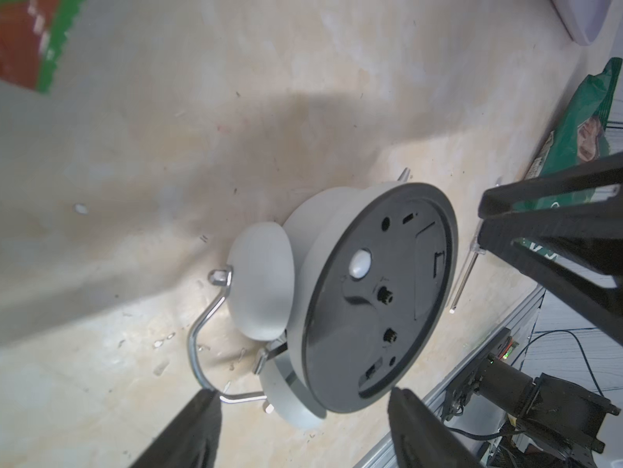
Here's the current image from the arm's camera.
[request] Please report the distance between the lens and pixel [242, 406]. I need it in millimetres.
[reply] 158 mm
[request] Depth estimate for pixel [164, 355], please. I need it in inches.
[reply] 4.7 in
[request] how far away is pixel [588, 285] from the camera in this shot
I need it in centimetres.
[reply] 12.3 cm
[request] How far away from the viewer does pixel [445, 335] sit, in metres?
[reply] 0.330 m
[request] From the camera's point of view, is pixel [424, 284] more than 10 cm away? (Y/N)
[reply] Y
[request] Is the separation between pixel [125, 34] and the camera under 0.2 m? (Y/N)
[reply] Y
